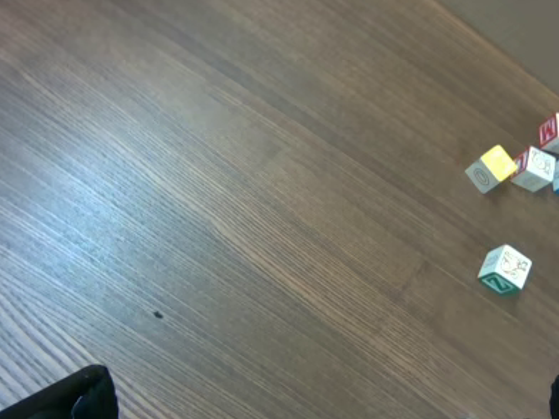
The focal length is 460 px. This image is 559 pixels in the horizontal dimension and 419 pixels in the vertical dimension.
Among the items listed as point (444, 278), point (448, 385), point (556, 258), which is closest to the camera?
point (448, 385)

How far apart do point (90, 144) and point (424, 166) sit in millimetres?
295

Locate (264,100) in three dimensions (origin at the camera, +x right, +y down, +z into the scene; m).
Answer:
(-0.012, -0.101, 0.439)

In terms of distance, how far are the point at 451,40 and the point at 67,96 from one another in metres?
0.395

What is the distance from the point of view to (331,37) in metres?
0.482

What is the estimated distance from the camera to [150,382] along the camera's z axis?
33.6cm

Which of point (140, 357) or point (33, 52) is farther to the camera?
point (33, 52)

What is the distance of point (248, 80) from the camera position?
17.52 inches

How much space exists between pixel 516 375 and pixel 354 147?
9.92 inches

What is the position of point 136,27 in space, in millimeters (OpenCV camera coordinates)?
(-128, -165, 447)

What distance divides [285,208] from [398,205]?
0.105 metres

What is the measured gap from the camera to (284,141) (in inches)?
16.76

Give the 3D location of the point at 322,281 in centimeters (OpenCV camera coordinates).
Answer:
(3.7, 6.0, 38.1)

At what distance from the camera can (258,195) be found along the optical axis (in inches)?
15.81

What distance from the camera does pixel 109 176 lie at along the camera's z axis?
1.276ft

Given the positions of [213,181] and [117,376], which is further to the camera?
[213,181]

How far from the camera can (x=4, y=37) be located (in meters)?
0.422

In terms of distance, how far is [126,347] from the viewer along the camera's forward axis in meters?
0.342

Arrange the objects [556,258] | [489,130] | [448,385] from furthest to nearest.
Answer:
1. [489,130]
2. [556,258]
3. [448,385]

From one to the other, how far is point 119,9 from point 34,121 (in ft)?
0.442

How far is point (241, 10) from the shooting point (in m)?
0.475

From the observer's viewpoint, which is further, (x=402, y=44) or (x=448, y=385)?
(x=402, y=44)

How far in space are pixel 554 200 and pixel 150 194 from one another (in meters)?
0.393
